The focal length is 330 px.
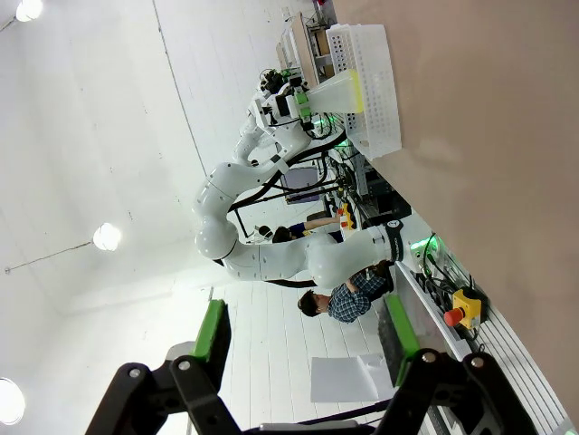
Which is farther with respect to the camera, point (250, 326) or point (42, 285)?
point (42, 285)

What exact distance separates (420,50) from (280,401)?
2.59 metres

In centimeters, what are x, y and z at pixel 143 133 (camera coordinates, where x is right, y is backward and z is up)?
(-196.9, -398.5, 118.8)

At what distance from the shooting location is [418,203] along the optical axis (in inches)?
25.79

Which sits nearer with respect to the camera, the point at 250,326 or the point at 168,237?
the point at 250,326

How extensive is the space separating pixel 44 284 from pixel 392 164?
459.4 cm

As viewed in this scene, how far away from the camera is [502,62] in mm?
269

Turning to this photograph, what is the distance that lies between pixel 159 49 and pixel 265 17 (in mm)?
1424

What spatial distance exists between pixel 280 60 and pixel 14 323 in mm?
4586

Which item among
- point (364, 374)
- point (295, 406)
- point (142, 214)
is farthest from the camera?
point (142, 214)

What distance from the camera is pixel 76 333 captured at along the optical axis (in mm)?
3319

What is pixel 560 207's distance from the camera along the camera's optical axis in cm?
24.4

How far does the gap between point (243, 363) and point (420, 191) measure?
262.0 cm

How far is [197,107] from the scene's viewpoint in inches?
159.17

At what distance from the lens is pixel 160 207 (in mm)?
4547

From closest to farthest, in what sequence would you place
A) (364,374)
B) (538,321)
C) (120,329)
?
1. (538,321)
2. (364,374)
3. (120,329)

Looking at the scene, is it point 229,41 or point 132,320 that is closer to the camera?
point 132,320

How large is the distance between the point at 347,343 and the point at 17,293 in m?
3.86

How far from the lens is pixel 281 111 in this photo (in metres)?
0.78

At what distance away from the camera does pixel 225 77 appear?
3.95 meters

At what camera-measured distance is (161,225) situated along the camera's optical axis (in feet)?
15.34

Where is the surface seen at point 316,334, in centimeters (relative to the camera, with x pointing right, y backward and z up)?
(23.9, -297.8, -105.6)

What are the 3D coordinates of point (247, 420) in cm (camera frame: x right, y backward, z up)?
(-34.0, -224.1, -155.0)
